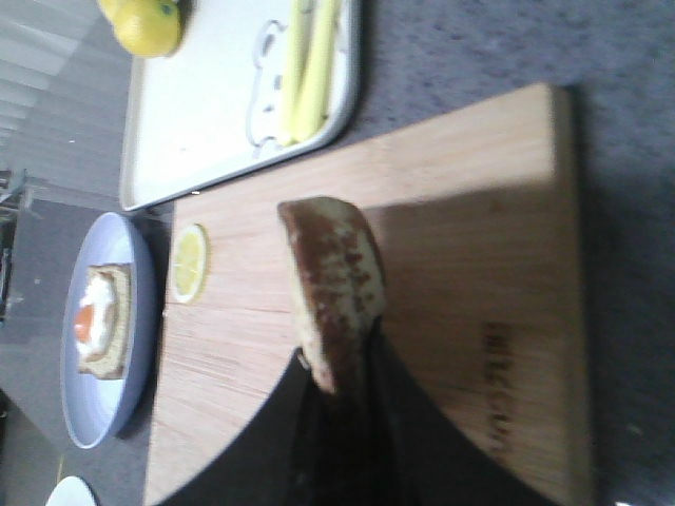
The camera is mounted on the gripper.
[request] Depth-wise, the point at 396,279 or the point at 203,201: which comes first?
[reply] The point at 396,279.
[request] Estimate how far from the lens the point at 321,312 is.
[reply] 9.9 centimeters.
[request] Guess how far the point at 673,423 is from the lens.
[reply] 15.0 centimeters.
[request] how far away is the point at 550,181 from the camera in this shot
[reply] 17.7 centimeters.
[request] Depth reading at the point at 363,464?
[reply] 9.8 centimeters.
